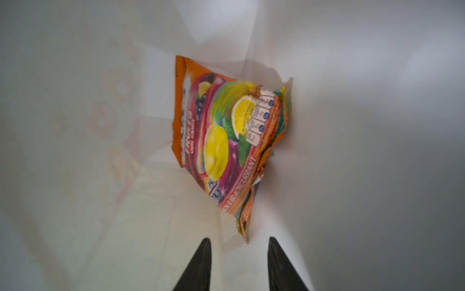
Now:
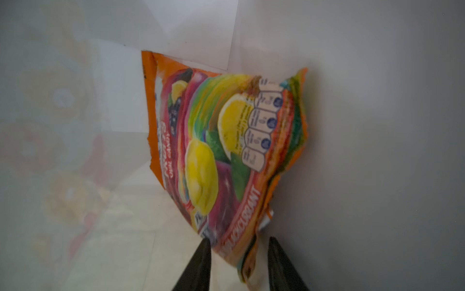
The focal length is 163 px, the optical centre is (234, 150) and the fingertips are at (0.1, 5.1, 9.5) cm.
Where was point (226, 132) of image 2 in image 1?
[237, 120]
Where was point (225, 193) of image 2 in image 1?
[232, 162]
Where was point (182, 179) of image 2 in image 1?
[200, 154]
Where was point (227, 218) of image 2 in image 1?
[232, 180]
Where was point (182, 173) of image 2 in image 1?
[201, 150]
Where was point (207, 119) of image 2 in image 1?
[225, 110]
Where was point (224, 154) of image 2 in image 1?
[234, 135]
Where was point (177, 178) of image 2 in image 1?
[196, 153]
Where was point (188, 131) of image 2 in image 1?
[210, 118]
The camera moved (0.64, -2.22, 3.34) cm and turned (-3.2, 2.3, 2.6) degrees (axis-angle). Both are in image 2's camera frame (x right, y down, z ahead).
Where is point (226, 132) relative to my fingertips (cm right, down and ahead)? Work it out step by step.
In image 1: (237, 120)
Lens distortion: small, but non-square pixels can throw off triangulation
Estimated depth ≈ 7.8 cm
Right of the camera = (x − centre x) × depth ÷ focal length = (226 − 234) × 7.8 ÷ 163 = -0.4 cm
Down from the camera = (y − centre y) × depth ÷ focal length = (132 − 150) × 7.8 ÷ 163 = -0.9 cm
Offset = (right, down, depth) − fingertips = (-0.4, -0.9, 7.8) − (0.1, 5.1, 9.5) = (-0.5, -6.0, -1.7) cm
Is that point where the fingertips would close? no
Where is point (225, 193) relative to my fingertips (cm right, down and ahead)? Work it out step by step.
In image 1: (232, 162)
Lens distortion: small
With the camera's turn undone = (232, 162) rotated by (3.2, -2.3, -2.6) degrees = (226, 153)
Shift in y = 153 − 193 = -40 px
Pixels from centre = 153 − 150 = 3 px
Depth = (focal length × move down − pixels from centre × move ahead) ÷ shift = (163 × (-2.22) − 3 × 3.34) ÷ (-40) = (-361.86 − 10.02) ÷ (-40) = -371.88 ÷ (-40) = 9.3 cm
Right of the camera ≈ -0.5 cm
Down from the camera ≈ 2.2 cm
Offset = (right, down, depth) − fingertips = (-0.5, 2.2, 9.3) − (0.1, 5.1, 9.5) = (-0.6, -2.9, -0.2) cm
Is that point where the fingertips would close? no
